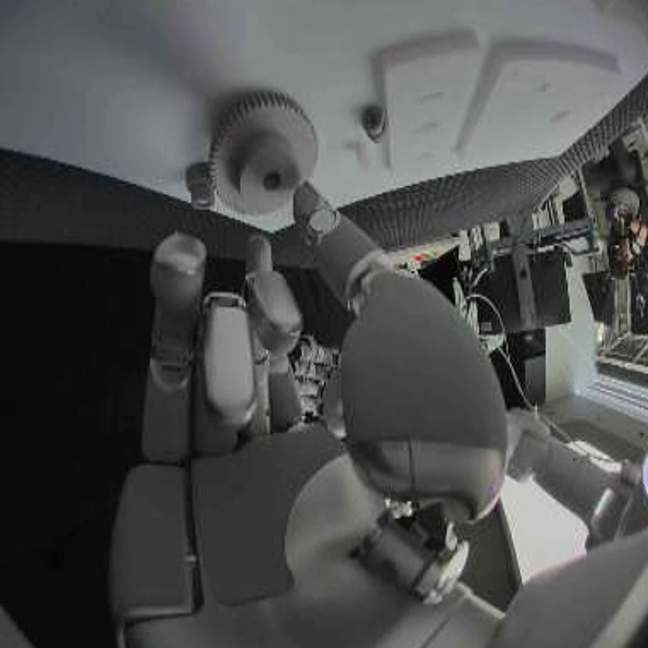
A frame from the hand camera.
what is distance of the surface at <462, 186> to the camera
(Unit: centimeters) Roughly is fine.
The surface at <462, 186> sits about 25 cm away.
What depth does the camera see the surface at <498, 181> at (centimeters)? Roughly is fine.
24 cm or so.
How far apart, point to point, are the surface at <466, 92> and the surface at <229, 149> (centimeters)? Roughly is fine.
Just about 13 cm.
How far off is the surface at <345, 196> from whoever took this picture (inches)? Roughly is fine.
The camera is 9 in from the surface at <345, 196>.
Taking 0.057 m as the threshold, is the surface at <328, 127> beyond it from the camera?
Yes.
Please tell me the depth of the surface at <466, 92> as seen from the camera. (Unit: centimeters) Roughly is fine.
Close to 9 cm.
